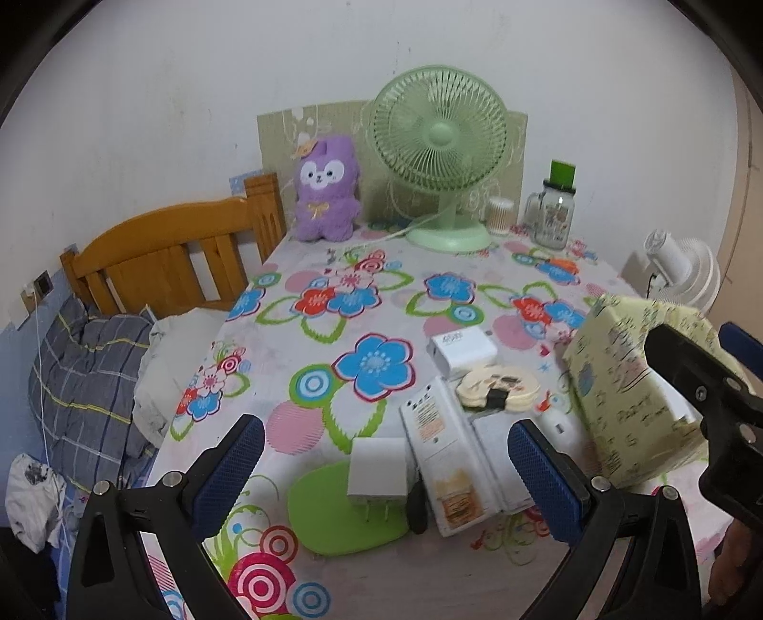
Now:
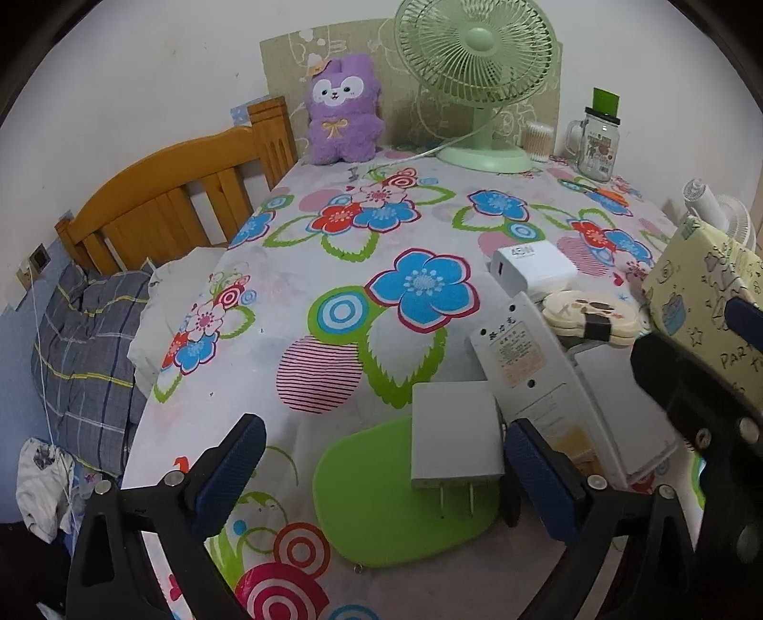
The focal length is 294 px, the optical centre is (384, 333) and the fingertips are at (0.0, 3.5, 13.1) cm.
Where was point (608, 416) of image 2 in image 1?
[494, 464]
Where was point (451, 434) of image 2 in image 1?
[374, 470]
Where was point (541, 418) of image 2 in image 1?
[439, 463]
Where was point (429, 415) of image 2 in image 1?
[362, 456]
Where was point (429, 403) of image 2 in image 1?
[363, 449]
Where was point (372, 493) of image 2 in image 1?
[326, 506]
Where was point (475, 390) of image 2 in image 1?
[395, 443]
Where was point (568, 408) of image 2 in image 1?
[457, 458]
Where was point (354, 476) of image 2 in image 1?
[315, 495]
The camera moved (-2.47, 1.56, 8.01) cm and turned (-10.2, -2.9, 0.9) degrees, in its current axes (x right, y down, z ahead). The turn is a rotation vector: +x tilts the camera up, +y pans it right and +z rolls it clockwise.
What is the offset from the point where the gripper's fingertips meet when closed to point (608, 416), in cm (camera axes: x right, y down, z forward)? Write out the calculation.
Same point in image 1: (494, 464)
Lens distortion: too large to triangulate
Estimated depth ~ 11.2 cm
Right of the camera ~ 11.3 cm
Down from the camera ~ 4.2 cm
From the fingertips = (right, down, depth) - fingertips = (11.3, 4.2, 11.2) - (0.0, 3.5, 13.1) = (11.3, 0.7, -1.9) cm
Between the fingers? no
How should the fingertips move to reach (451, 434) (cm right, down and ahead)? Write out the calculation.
Same point in image 1: (374, 470)
Lens distortion: too large to triangulate
Estimated depth ~ 11.9 cm
Right of the camera ~ 2.9 cm
Down from the camera ~ 4.4 cm
From the fingertips = (right, down, depth) - fingertips = (2.9, 4.4, 11.9) - (0.0, 3.5, 13.1) = (2.9, 0.9, -1.2) cm
Between the fingers? maybe
